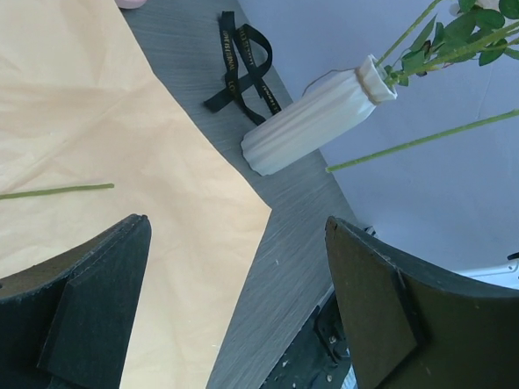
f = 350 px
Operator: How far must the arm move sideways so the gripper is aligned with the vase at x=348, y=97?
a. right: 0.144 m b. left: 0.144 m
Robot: a
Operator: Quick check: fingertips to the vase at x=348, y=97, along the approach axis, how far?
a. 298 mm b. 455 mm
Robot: a
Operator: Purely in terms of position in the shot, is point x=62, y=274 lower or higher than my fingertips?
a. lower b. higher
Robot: a
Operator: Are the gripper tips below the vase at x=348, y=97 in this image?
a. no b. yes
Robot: b
